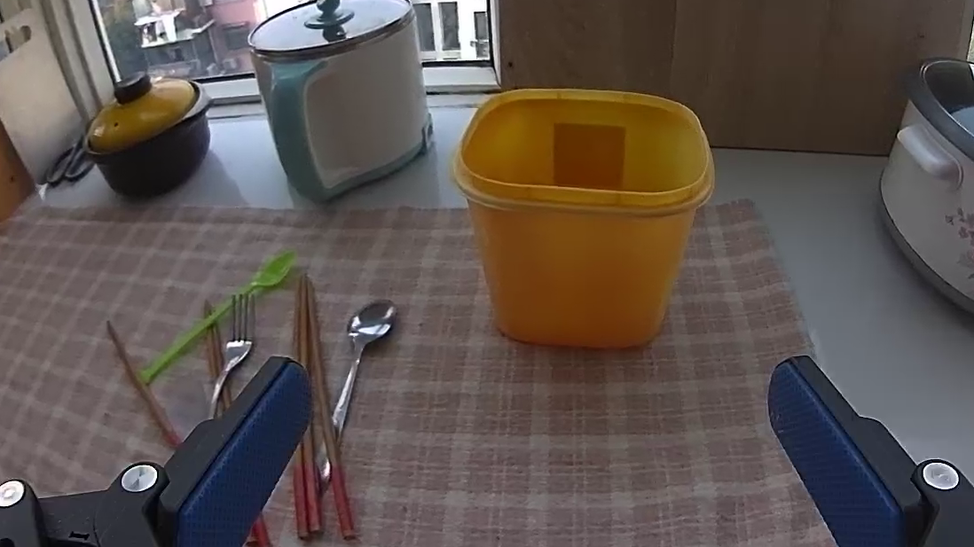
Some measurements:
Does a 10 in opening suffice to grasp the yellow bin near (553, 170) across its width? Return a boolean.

true

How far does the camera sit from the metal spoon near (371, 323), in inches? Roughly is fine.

15 in from the camera.

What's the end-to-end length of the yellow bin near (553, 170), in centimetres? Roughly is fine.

around 17 cm

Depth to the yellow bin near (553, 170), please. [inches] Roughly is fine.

It's about 15 in away.

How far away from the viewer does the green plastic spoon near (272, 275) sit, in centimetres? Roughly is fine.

Around 41 cm.

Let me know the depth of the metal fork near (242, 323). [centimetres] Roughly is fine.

That's 37 cm.

